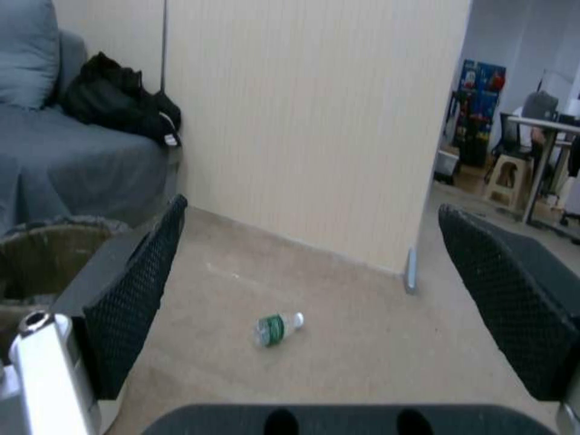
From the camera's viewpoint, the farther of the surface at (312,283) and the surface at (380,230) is the surface at (380,230).
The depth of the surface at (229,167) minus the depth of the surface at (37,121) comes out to 36 centimetres.
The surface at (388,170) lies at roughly 130 centimetres from the camera.
